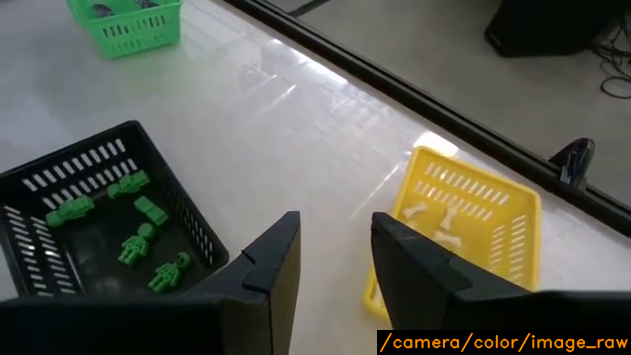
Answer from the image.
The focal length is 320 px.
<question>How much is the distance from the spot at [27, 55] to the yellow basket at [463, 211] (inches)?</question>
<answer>Roughly 20.4 in.</answer>
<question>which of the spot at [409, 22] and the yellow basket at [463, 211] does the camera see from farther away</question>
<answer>The spot at [409, 22] is farther.</answer>
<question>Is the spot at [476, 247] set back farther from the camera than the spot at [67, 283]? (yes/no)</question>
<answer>yes</answer>
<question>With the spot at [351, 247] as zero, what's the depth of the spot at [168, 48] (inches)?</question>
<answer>By about 4.7 in.</answer>
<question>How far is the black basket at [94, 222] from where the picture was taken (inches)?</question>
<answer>Roughly 10.6 in from the viewpoint.</answer>
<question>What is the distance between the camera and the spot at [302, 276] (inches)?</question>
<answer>10.6 in, roughly.</answer>
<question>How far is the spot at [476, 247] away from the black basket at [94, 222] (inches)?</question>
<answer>Somewhere around 13.3 in.</answer>
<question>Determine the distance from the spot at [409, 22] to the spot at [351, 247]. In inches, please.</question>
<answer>Best guess: 87.1 in.</answer>
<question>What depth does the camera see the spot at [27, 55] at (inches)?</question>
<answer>I'd say 14.7 in.</answer>
